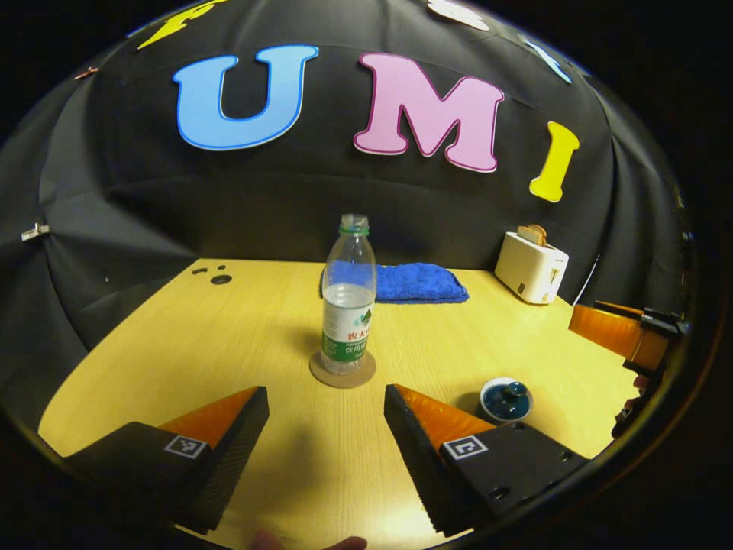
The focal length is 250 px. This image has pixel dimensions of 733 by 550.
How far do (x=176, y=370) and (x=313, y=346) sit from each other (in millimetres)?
215

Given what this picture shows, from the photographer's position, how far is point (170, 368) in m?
0.243

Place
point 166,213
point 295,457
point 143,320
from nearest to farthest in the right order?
point 295,457 < point 143,320 < point 166,213

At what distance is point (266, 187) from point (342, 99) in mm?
273

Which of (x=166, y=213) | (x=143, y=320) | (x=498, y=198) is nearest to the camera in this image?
(x=143, y=320)

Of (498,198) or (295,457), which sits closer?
(295,457)

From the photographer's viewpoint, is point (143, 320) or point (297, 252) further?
point (297, 252)

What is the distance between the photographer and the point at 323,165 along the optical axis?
463 millimetres

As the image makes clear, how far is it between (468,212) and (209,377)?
67.3cm

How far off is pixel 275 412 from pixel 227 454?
0.204 metres

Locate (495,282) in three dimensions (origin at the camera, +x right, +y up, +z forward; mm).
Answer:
(403, -23, 690)

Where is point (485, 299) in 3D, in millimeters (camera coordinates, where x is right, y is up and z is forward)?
(307, -69, 577)

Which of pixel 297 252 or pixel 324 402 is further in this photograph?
pixel 297 252

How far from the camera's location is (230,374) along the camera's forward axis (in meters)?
0.271

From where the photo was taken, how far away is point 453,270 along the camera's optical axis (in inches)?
27.57

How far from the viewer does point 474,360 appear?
1.197 ft

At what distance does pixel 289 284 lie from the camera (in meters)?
0.521

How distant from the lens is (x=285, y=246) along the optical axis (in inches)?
22.63

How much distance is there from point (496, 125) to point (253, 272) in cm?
74.8

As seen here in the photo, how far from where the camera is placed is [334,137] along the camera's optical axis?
16.74 inches

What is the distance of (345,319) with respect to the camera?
24.3 cm

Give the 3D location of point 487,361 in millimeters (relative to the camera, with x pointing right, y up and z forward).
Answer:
(211, -163, 361)

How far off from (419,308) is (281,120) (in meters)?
0.518
